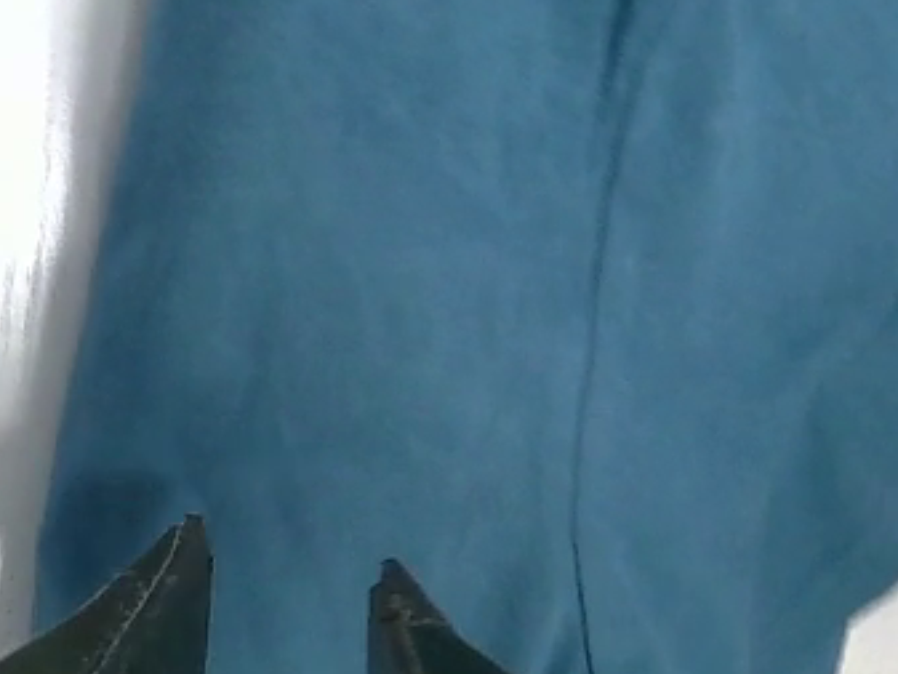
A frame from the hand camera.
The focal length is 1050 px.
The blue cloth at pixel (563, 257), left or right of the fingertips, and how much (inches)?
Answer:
Right: 2.1 inches.
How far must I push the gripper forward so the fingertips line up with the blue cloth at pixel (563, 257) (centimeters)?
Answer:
7.3 centimeters.
